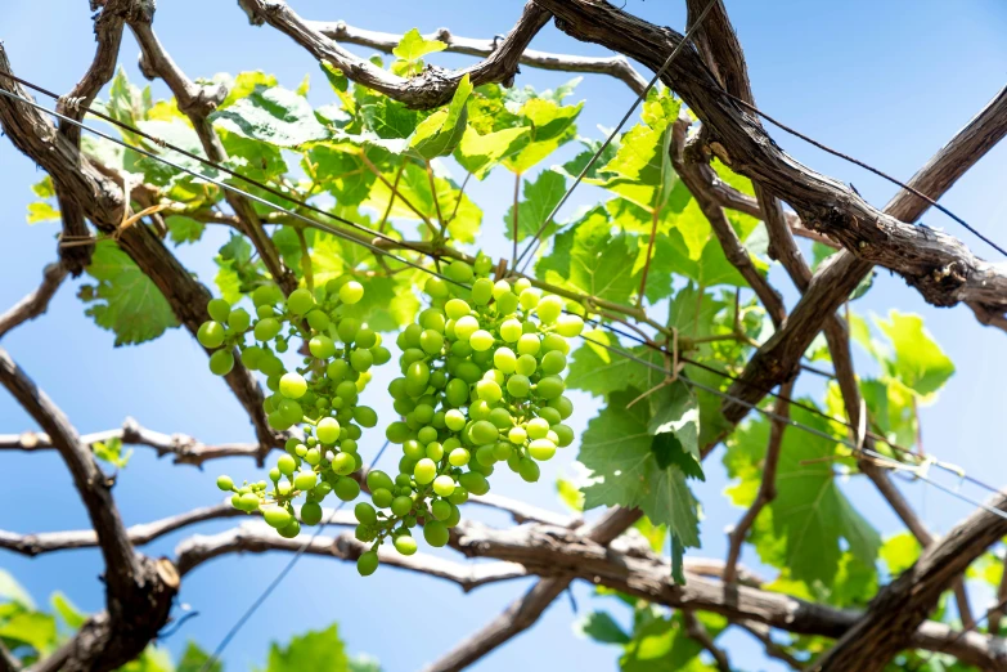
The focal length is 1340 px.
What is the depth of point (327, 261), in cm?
126.4
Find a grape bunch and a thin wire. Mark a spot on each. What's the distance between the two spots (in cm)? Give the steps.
Grape bunch: pixel (468, 402), depth ~ 91.8 cm
Thin wire: pixel (455, 282), depth ~ 97.8 cm
Offset across the image ~ 8.5 cm
Depth offset = 97.8 - 91.8 = 6.0 cm
Total distance = sqrt(offset across the image**2 + depth offset**2) = sqrt(8.5**2 + 6.0**2) = 10.4 cm
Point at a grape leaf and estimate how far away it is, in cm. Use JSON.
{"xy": [635, 469], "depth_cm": 115.1}
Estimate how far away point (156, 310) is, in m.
1.265
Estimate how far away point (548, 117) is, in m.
1.081
